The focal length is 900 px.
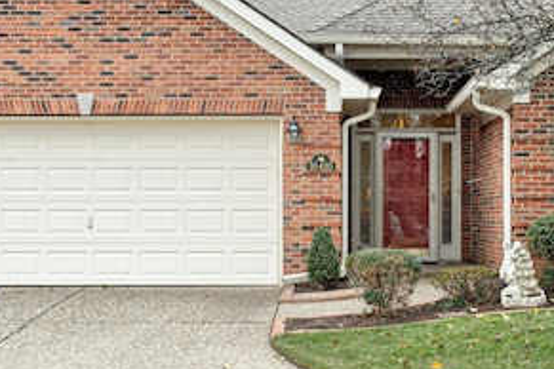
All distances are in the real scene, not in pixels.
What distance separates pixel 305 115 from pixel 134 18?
2.60 metres

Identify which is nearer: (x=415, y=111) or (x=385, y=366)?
(x=385, y=366)

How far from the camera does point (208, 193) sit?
12.3m

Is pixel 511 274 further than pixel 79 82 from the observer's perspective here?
No

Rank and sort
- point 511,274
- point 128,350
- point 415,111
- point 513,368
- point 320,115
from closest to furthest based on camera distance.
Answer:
point 513,368, point 128,350, point 511,274, point 320,115, point 415,111

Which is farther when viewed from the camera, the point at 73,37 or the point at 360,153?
the point at 360,153

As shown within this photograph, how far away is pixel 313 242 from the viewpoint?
452 inches

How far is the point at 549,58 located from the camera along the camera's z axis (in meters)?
11.0

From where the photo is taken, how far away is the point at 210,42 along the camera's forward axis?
1212 centimetres

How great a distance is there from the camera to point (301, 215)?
12.0 metres

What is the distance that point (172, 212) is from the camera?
40.7 ft

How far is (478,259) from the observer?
1414 centimetres

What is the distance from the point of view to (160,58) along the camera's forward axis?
12176 millimetres

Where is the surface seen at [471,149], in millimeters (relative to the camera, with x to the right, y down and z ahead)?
(3254, -593, 14851)

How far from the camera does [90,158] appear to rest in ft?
41.1

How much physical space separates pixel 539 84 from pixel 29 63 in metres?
6.69

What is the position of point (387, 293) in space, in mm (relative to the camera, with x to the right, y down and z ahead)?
(1159, 1149, 9328)

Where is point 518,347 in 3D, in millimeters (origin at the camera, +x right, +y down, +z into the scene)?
(2082, 1404, 7539)

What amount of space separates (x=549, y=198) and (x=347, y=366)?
4.94 meters

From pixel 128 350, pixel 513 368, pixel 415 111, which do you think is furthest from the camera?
pixel 415 111

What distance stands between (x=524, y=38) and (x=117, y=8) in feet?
19.8

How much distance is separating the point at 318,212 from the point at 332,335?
11.4 feet

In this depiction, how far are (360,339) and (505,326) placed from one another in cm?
141
